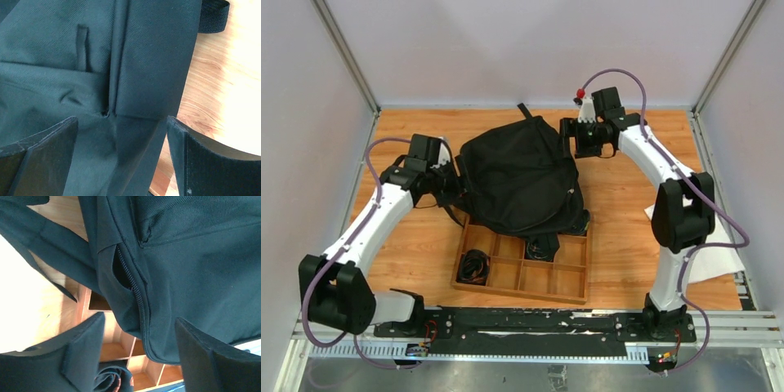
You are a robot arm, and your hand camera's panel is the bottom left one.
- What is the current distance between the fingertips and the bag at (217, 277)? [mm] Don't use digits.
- one hundred twenty-eight millimetres
